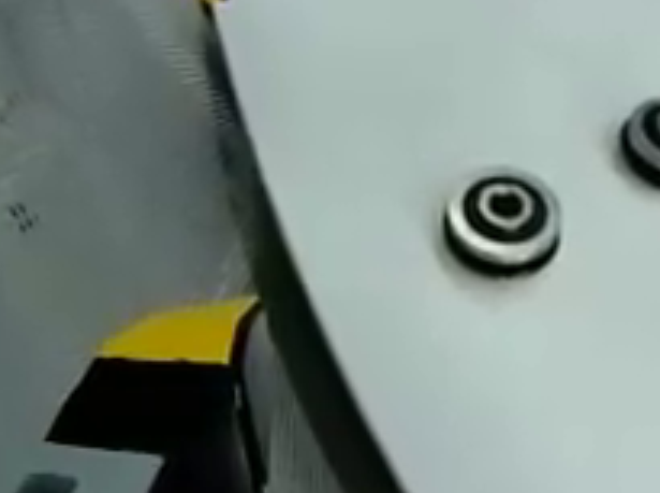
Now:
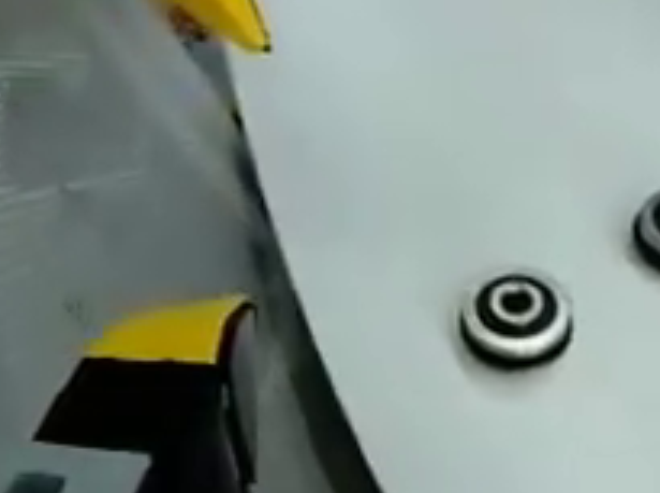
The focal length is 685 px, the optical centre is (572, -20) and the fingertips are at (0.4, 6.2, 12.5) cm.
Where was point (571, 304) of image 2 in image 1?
[559, 211]
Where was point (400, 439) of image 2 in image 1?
[379, 353]
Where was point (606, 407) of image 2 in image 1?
[591, 323]
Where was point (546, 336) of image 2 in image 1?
[533, 243]
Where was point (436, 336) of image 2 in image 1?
[418, 237]
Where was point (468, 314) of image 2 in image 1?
[453, 215]
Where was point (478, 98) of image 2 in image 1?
out of view
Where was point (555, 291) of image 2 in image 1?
[545, 196]
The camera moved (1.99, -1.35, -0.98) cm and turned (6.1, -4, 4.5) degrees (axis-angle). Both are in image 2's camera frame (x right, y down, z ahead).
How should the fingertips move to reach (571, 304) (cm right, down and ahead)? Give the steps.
Match in image 1: (559, 211)
Lens distortion: large, but it mostly cancels out here
Corrected for the turn = (559, 211) rotated by (-6.1, 4, -4.5) degrees = (629, 295)
Disparity in x = 629 - 571 = 58 px
Pixels from centre = 629 - 572 = 57 px
Depth = (focal length * move right - pixels from centre * move ahead) / disparity = (685 * 1.99 - 57 * (-0.98)) / 58 = (1363.15 - (-55.86)) / 58 = 1419.01 / 58 = 24.5 cm
Right of the camera ~ -0.1 cm
Down from the camera ~ 12.5 cm
Offset = (right, down, depth) - fingertips = (-0.1, 12.5, 24.5) - (0.4, 6.2, 12.5) = (-0.5, 6.3, 12.0) cm
Between the fingers? no
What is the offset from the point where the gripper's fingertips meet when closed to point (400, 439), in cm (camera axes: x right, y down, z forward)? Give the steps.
Match in image 1: (379, 353)
Lens distortion: too large to triangulate
Depth by eye ~ 19.5 cm
Right of the camera ~ -6.0 cm
Down from the camera ~ 16.0 cm
Offset = (right, down, depth) - fingertips = (-6.0, 16.0, 19.5) - (0.4, 6.2, 12.5) = (-6.4, 9.8, 7.0) cm
Between the fingers? no
